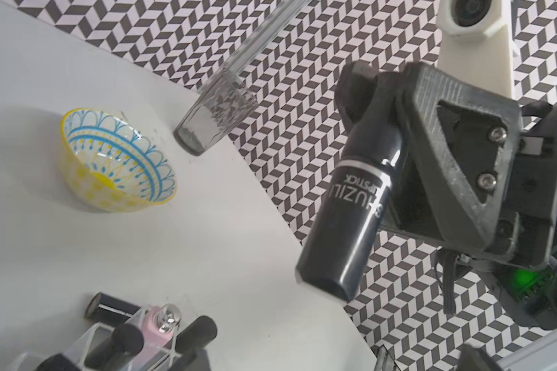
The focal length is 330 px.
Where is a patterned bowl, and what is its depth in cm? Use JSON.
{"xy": [118, 172], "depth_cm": 38.7}
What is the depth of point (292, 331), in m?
0.499
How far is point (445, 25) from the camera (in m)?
0.190
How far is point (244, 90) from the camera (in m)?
0.595
